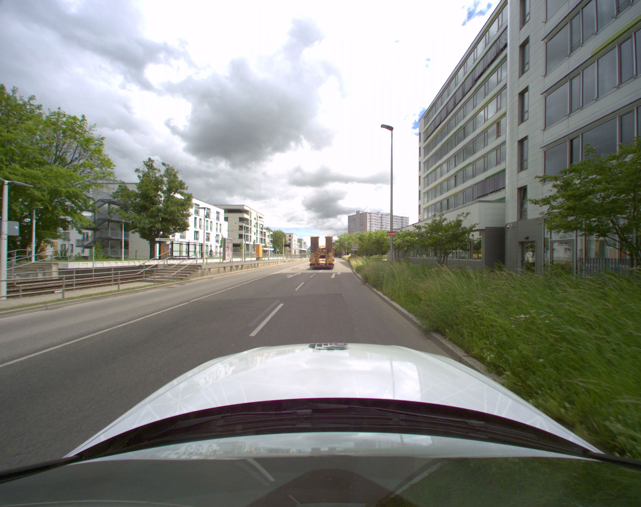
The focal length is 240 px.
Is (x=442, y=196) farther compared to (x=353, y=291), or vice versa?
(x=442, y=196)

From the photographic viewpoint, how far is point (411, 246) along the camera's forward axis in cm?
2299

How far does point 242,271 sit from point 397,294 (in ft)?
58.0

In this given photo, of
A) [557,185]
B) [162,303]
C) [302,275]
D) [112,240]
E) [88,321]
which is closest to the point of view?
[88,321]

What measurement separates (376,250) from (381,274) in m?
23.6

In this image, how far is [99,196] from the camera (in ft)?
139

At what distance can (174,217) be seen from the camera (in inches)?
1188

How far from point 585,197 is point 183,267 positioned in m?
18.6

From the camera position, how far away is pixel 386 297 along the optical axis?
7877 mm

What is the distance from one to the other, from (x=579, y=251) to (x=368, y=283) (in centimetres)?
1159

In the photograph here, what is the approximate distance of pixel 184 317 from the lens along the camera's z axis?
239 inches

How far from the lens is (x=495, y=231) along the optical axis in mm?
20096

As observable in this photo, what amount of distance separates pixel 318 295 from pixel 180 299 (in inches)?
192

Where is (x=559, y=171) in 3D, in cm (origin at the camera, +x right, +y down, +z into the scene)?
(635, -214, 650)

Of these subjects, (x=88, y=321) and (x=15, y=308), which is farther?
(x=15, y=308)

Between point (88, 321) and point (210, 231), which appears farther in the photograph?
point (210, 231)

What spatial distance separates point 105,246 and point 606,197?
58129 millimetres

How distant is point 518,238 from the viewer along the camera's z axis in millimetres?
16682

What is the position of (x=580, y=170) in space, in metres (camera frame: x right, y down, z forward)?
(5.60, -1.76, 5.25)

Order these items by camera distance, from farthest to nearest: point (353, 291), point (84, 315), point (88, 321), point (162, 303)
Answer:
1. point (353, 291)
2. point (162, 303)
3. point (84, 315)
4. point (88, 321)

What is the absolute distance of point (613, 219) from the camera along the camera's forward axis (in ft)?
18.7

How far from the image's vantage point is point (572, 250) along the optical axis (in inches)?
505

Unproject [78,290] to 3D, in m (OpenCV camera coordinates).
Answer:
(-10.74, 1.66, 10.46)
